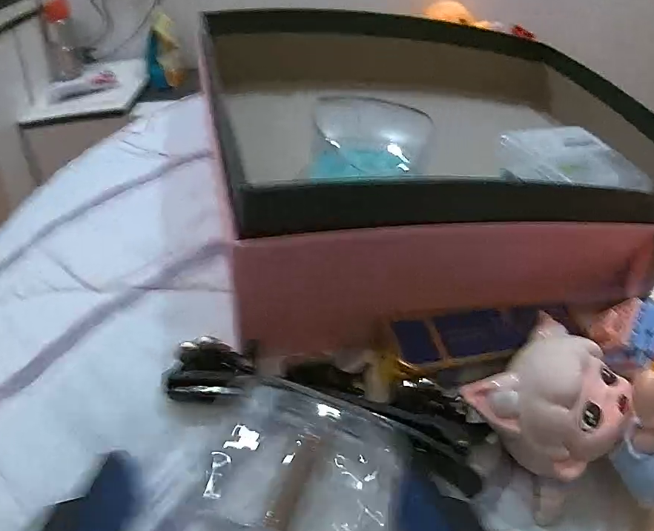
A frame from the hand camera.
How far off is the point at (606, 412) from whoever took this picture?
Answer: It's 100 millimeters away.
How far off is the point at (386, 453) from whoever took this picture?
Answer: It's 110 millimeters away.
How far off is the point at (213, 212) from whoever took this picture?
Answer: It's 188 millimeters away.
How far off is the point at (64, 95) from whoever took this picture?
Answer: It's 1002 millimeters away.
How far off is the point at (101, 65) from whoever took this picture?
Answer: It's 1159 millimeters away.
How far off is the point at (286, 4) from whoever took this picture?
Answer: It's 1176 millimeters away.
